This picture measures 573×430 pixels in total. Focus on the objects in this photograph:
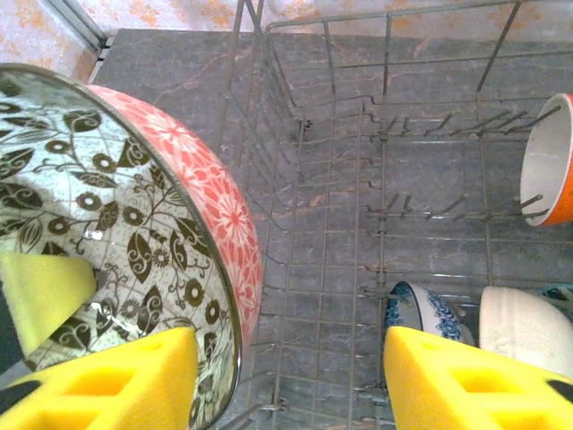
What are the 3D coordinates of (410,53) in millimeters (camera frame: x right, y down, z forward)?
(173, -228, 500)

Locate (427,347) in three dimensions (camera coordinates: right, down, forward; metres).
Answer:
(0.031, 0.030, 0.078)

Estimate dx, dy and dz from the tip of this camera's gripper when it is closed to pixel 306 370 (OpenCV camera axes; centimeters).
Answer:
(1.8, 14.3, 30.0)

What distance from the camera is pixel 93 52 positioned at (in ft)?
2.249

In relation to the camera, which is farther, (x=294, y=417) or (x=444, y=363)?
(x=294, y=417)

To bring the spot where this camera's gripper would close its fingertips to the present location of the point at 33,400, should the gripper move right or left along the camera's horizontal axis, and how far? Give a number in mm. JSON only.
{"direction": "left", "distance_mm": 44}

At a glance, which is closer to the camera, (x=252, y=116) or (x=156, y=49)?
(x=252, y=116)

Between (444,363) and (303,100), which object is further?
(303,100)

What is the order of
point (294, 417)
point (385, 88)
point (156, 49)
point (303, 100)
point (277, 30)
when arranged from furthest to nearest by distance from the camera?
point (156, 49) > point (277, 30) > point (303, 100) > point (385, 88) > point (294, 417)

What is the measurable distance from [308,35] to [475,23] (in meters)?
0.238

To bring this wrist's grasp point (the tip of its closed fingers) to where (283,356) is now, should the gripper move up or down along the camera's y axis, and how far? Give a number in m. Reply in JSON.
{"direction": "down", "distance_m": 0.132}

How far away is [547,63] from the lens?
451 mm

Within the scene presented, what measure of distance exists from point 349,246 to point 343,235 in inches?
0.65

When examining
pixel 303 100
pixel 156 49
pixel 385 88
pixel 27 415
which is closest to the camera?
pixel 27 415

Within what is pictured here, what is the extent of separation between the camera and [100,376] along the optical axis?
0.070 metres

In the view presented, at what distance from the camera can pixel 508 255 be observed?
387 mm

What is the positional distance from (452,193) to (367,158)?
113mm

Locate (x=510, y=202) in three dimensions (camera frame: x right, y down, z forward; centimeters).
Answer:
(25.7, -1.1, 40.4)

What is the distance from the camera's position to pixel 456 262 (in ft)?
1.300

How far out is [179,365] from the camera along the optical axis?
7.7cm

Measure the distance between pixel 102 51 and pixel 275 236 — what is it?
539 mm

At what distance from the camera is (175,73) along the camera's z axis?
1.920ft

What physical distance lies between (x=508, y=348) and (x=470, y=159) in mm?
252

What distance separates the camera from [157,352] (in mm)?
75

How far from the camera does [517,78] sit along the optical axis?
453mm

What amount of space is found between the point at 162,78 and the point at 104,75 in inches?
4.88

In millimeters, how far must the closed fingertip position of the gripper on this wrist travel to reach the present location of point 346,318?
328
